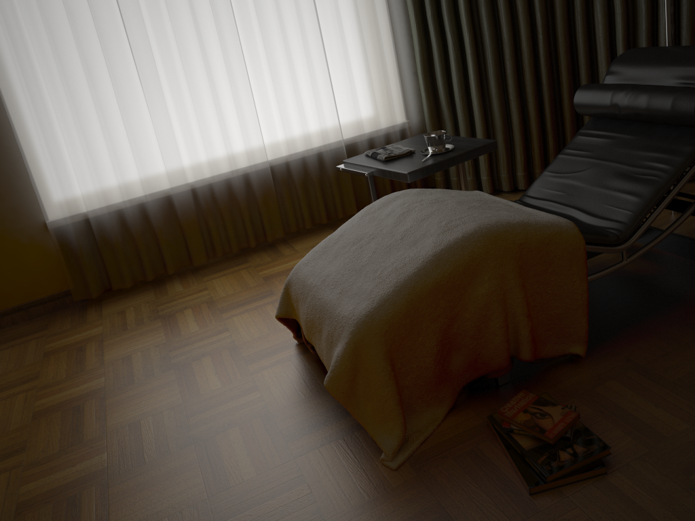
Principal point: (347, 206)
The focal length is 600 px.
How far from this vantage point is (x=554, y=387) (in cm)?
179

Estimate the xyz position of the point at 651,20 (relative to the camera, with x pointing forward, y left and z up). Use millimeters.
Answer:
(2952, -1496, 916)

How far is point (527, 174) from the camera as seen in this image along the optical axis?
3.44 m

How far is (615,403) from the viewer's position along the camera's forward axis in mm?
1678

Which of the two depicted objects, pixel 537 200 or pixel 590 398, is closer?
pixel 590 398

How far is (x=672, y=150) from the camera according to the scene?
2.07m

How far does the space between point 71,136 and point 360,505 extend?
2259 mm

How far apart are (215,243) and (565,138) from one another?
204 centimetres

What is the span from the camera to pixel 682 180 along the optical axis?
6.58ft

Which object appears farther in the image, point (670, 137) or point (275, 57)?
point (275, 57)

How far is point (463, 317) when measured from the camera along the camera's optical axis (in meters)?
1.74

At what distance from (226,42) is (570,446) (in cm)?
246

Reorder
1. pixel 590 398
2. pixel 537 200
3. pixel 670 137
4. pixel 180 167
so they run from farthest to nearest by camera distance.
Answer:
pixel 180 167 > pixel 537 200 > pixel 670 137 > pixel 590 398

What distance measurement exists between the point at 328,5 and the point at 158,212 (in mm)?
1454

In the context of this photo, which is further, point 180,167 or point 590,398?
point 180,167

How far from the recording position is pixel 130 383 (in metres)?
2.30

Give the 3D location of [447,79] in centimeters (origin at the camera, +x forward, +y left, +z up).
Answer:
(345, -58, 73)

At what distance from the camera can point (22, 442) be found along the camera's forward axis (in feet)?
6.79

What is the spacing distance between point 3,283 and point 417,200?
2237mm

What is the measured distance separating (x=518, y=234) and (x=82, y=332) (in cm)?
213

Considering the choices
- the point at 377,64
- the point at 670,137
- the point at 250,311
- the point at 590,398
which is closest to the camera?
the point at 590,398

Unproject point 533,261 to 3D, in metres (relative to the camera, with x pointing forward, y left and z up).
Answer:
(1.79, -0.56, -0.16)

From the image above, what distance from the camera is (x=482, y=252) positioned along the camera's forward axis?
67.5 inches
